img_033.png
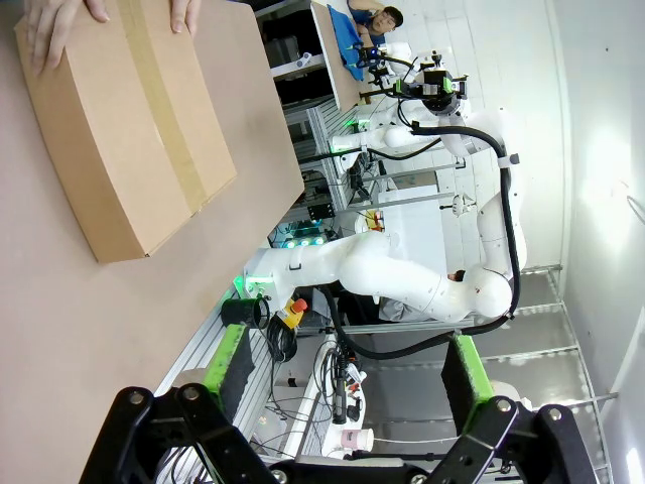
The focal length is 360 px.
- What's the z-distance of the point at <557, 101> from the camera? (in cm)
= 252
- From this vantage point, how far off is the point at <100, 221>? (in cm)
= 37
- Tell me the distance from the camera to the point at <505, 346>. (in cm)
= 277
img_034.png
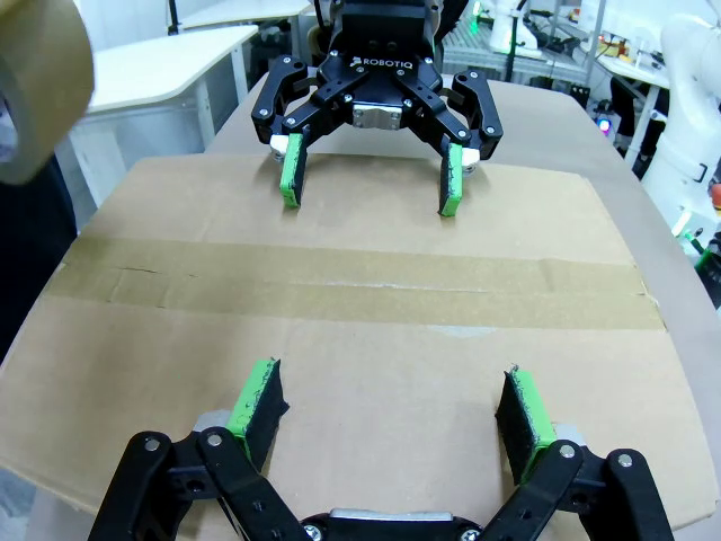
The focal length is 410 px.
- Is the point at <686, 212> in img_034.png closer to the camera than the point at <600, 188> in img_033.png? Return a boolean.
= True
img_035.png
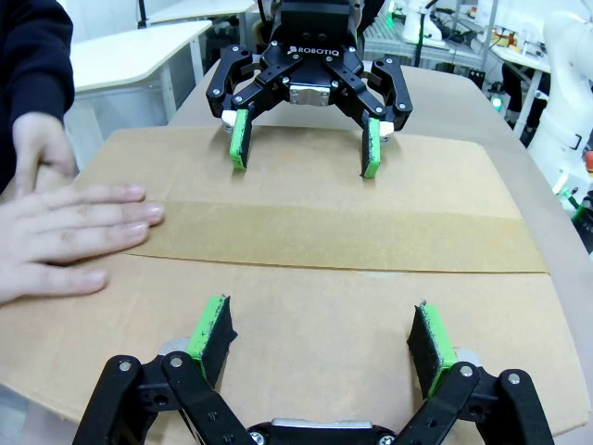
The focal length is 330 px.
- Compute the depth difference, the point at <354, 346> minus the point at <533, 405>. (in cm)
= 6
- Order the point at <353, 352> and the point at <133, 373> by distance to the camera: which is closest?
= point at <133, 373>
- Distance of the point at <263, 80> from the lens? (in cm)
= 24
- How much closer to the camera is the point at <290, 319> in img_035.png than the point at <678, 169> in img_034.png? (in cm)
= 46
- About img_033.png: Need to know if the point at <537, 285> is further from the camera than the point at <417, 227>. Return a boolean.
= True
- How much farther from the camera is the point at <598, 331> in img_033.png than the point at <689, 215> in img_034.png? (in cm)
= 164
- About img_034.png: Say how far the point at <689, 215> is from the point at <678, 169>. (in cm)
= 11
